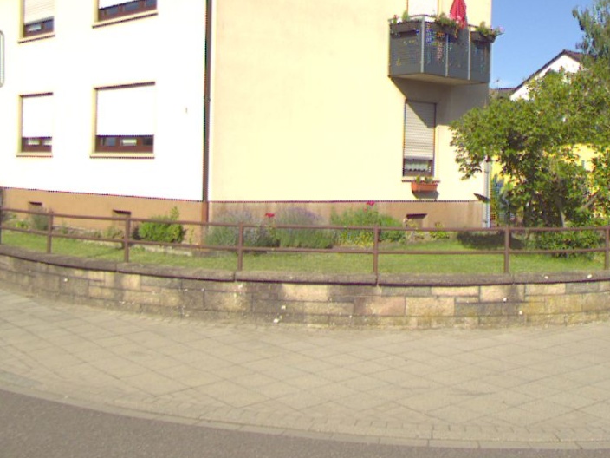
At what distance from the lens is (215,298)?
27.9 ft

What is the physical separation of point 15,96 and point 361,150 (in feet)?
30.5

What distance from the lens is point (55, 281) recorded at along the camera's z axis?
9.65 m

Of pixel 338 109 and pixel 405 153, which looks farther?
pixel 405 153

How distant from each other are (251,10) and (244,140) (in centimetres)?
236

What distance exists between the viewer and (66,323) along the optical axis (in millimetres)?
8302

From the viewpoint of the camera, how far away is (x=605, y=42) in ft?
155

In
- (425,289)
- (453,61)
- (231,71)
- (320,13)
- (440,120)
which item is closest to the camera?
(425,289)

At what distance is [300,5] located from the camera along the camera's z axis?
1684 cm

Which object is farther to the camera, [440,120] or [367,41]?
[440,120]

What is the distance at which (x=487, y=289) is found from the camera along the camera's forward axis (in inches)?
332

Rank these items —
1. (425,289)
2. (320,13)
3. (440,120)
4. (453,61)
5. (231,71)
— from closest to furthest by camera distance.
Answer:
(425,289), (231,71), (320,13), (453,61), (440,120)

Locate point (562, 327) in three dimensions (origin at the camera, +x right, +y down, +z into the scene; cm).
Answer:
(252, 92, 838)

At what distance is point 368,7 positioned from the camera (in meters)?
18.1

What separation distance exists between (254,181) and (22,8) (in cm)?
913

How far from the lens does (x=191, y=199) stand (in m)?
16.2

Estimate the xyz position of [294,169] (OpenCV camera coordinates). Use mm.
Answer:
(-212, -1139, 16970)

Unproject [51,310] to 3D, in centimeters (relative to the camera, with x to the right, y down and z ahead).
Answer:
(-259, 80, 897)

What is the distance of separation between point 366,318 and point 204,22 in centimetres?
908

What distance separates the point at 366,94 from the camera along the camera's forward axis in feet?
60.0

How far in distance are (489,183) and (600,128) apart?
17.6 ft

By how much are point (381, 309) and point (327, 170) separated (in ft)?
31.0

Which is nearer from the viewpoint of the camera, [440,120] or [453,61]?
[453,61]
